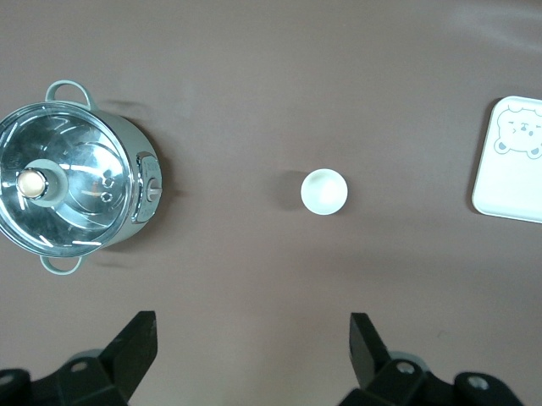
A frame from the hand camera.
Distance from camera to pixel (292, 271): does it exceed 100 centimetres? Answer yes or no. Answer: No
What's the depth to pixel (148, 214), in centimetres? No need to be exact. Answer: 57 centimetres
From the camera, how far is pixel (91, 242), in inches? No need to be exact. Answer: 21 inches
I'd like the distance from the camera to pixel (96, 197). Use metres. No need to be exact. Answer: 0.54 metres
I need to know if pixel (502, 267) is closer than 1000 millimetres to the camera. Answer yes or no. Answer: Yes
